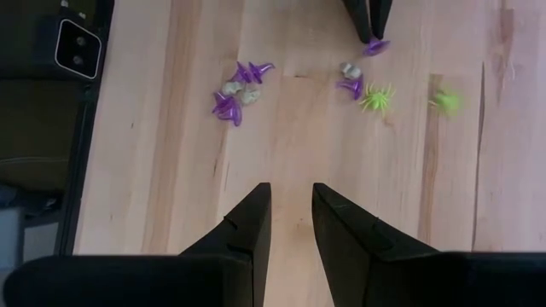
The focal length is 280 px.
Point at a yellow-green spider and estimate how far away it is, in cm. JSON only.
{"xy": [376, 101], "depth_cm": 24.7}
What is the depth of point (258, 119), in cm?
25.9
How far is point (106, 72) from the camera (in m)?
0.282
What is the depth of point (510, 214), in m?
0.227
